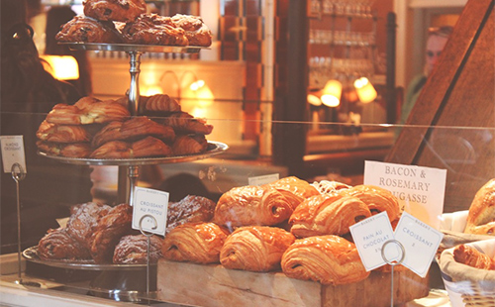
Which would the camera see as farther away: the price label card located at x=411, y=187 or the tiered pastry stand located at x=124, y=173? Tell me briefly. The tiered pastry stand, by depth.
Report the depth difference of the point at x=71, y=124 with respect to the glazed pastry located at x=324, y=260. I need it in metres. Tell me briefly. The point at x=71, y=124 is 0.40m farther back.
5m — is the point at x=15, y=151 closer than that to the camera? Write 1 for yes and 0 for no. 1
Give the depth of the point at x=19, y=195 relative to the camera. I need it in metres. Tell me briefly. About 2.12m from the camera.
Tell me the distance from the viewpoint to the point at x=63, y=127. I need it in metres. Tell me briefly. Close to 2.02m.
